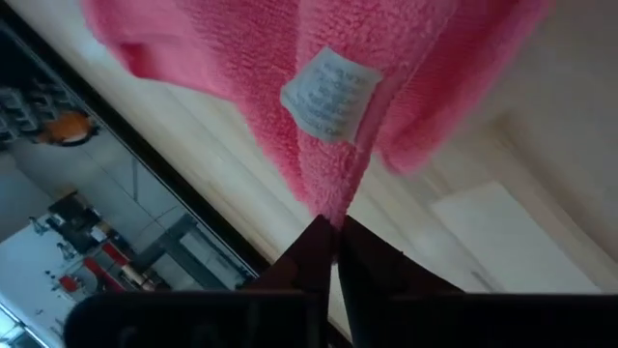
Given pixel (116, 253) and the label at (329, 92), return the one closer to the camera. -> label at (329, 92)
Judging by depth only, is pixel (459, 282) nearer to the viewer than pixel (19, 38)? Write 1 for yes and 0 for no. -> 1
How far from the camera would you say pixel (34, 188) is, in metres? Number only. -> 3.094
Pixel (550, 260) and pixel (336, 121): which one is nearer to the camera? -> pixel (336, 121)
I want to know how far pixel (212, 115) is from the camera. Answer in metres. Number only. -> 0.241
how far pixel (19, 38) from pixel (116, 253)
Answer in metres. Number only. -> 3.243
